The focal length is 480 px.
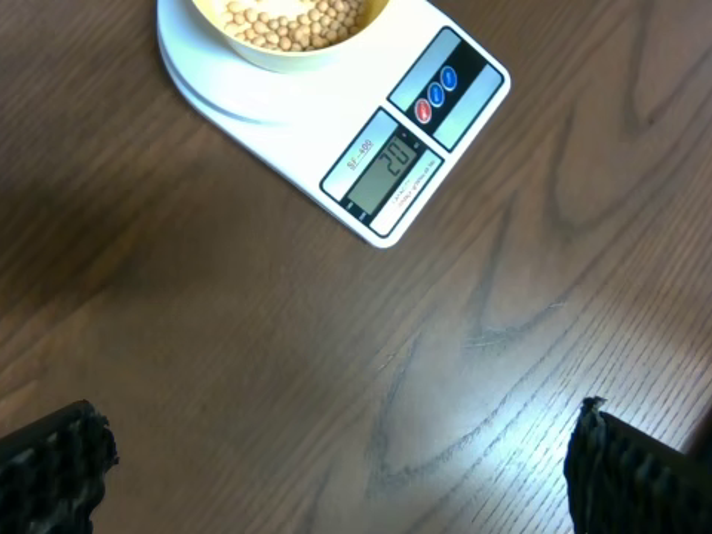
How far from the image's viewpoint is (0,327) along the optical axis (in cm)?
29.6

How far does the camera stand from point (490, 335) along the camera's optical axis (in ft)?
1.069

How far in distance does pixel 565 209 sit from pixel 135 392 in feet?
1.024

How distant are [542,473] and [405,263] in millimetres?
166

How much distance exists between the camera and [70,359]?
11.75 inches

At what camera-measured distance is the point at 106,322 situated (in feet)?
0.993

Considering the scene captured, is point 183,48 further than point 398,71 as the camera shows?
No

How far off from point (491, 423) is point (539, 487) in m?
0.052

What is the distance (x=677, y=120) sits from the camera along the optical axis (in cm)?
35.4

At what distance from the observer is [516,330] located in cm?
32.8

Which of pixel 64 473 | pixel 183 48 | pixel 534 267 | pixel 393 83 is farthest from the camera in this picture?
pixel 534 267

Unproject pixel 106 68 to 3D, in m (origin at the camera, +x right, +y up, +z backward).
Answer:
(-0.169, 0.134, -0.319)

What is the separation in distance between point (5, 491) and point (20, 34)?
0.358m

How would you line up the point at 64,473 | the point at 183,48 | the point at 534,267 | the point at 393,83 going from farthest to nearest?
1. the point at 534,267
2. the point at 393,83
3. the point at 183,48
4. the point at 64,473

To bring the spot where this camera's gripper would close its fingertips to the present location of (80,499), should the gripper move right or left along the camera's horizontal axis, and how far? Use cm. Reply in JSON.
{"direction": "left", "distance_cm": 4.8}

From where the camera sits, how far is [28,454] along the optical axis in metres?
0.072

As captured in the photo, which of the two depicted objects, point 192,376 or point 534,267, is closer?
point 192,376

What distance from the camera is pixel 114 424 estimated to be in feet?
0.975

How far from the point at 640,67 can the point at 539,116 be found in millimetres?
88

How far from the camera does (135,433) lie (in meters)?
0.298

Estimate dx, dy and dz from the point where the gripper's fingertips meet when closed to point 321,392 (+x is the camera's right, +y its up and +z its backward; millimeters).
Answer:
(-19, -47, -216)

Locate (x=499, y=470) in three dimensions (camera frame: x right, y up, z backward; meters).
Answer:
(0.094, -0.134, -0.318)

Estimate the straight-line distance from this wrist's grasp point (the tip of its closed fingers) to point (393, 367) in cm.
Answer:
22.6

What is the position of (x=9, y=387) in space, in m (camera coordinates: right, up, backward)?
(-0.217, -0.076, -0.293)

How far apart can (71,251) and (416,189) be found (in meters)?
0.226

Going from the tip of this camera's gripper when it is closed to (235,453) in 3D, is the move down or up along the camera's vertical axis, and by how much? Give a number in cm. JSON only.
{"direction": "down", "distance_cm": 8.4}

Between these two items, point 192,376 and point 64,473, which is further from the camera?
point 192,376
